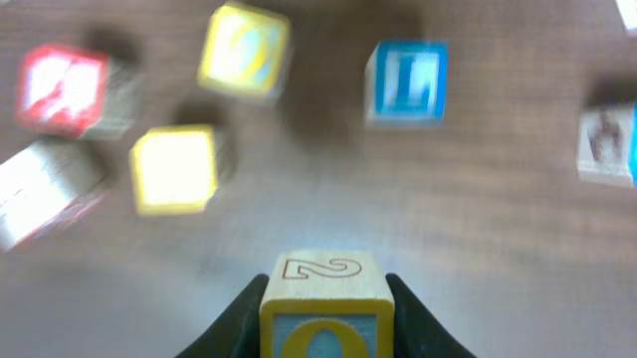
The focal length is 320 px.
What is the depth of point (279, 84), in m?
0.165
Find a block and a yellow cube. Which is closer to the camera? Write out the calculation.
Block: at (325, 312), depth ≈ 7.2 cm
Yellow cube: at (173, 168), depth ≈ 14.0 cm
Compare the depths: 7.2 < 14.0
Answer: block
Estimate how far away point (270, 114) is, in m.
0.167
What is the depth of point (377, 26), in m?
0.162
